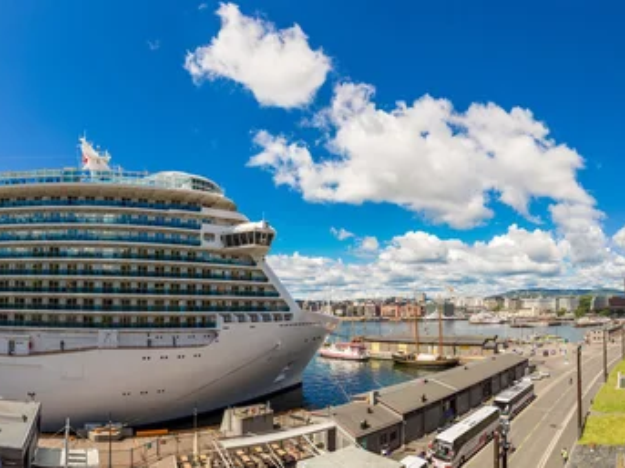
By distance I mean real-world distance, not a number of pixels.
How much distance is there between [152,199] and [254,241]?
369 inches

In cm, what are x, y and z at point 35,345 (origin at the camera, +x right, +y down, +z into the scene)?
(-2031, 838, 4183)

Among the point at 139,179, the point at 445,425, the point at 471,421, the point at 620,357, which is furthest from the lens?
the point at 620,357

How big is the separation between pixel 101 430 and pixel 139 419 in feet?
12.1

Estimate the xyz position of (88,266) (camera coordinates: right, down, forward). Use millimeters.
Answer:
(-17235, 2602, 43194)

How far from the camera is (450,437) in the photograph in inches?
1100

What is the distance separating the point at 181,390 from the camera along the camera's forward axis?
3954 cm

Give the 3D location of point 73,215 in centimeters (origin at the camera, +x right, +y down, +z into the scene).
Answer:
(-1888, -148, 4462)

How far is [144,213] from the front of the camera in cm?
4426

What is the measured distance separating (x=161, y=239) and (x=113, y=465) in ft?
59.4

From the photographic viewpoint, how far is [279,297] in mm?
46285

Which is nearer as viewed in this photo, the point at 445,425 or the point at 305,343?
the point at 445,425

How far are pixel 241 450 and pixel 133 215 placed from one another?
22.3 meters

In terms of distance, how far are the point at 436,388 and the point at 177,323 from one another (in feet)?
71.0

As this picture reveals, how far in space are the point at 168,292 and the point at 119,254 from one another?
193 inches

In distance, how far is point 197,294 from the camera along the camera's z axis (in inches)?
1706

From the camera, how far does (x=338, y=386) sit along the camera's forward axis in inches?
2450

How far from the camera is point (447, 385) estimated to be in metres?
41.6

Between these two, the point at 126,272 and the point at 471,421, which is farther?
the point at 126,272

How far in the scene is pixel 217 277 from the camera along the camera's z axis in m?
44.7

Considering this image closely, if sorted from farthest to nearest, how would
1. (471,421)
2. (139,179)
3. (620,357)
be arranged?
1. (620,357)
2. (139,179)
3. (471,421)

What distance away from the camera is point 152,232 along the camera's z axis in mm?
43743

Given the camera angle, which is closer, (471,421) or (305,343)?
(471,421)
